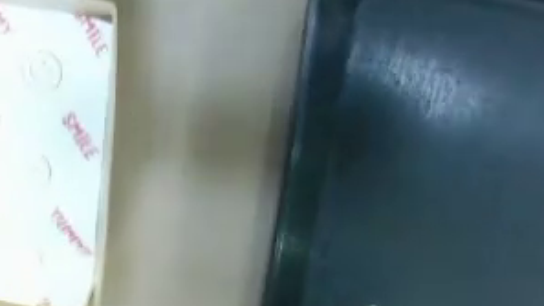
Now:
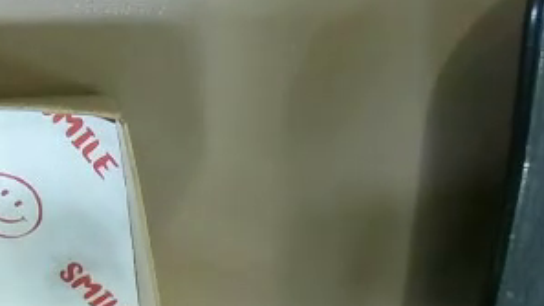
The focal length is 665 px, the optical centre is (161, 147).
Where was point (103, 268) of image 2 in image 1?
[88, 118]
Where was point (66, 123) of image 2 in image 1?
[86, 25]
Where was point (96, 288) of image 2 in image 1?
[81, 131]
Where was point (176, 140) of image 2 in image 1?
[141, 48]
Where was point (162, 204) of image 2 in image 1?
[127, 84]
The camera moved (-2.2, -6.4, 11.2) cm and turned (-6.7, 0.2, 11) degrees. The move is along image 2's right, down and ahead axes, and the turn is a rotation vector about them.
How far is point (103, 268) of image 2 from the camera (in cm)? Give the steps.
Match in image 1: (88, 118)
Lens distortion: small
Without the rotation = (88, 118) rotated by (6.7, -0.2, -11) degrees = (73, 55)
Disparity in y = 55 - 268 = -213 px
Pixels from centre = 55 - 147 = -92 px
Depth = (focal length * move down - pixels from centre * move ahead) / disparity = (665 * (-6.4) - (-92) * 11.2) / (-213) = (-4256 - (-1030.4)) / (-213) = -3225.6 / (-213) = 15.1 cm
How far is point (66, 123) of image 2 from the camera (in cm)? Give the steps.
Match in image 1: (86, 25)
Lens distortion: small
Without the rotation = (86, 25) rotated by (6.7, -0.2, -11) degrees = (51, -40)
Disparity in y = -40 - 123 = -163 px
Pixels from centre = -40 - 147 = -187 px
Depth = (focal length * move down - pixels from centre * move ahead) / disparity = (665 * (-6.4) - (-187) * 11.2) / (-163) = (-4256 - (-2094.4)) / (-163) = -2161.6 / (-163) = 13.3 cm
